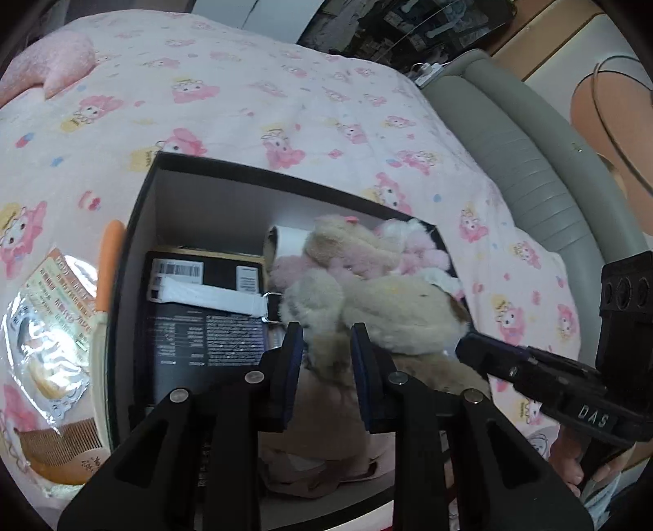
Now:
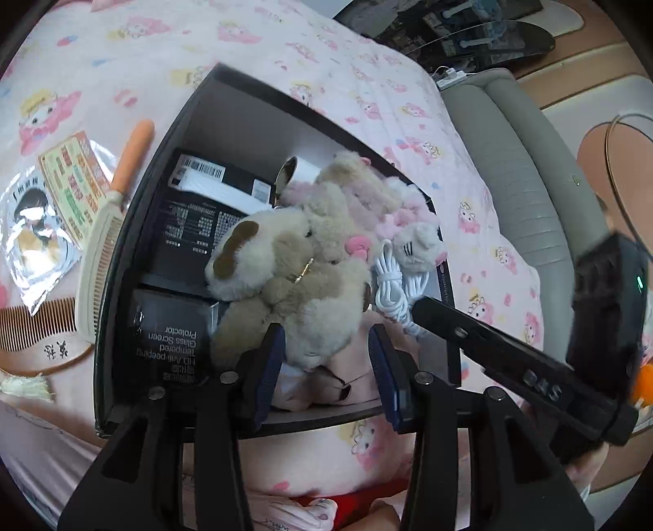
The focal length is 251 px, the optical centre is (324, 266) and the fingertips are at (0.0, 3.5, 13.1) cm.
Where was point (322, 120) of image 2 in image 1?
[290, 183]
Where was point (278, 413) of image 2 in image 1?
[305, 502]
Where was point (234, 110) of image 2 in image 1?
[194, 196]
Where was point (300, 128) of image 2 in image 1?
[270, 197]
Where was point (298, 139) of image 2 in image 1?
[272, 208]
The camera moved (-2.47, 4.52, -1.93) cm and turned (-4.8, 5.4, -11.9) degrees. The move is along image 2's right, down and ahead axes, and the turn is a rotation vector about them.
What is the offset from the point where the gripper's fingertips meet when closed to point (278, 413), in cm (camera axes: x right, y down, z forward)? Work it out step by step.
Match in image 1: (305, 502)
Lens distortion: too large to triangulate
Depth ≈ 13.3 cm
Right of the camera ≈ -2.8 cm
Down from the camera ≈ 9.0 cm
From the fingertips = (right, down, depth) − fingertips = (-2.8, 9.0, 13.3) − (0.0, 3.5, 13.1) = (-2.8, 5.5, 0.2) cm
Between the fingers? no
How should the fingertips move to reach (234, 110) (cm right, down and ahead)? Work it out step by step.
Match in image 1: (194, 196)
Lens distortion: too large to triangulate
Depth ≈ 18.1 cm
Right of the camera ≈ -8.0 cm
Down from the camera ≈ -13.8 cm
From the fingertips = (right, down, depth) − fingertips = (-8.0, -13.8, 18.1) − (0.0, 3.5, 13.1) = (-8.0, -17.3, 5.0) cm
Between the fingers? no
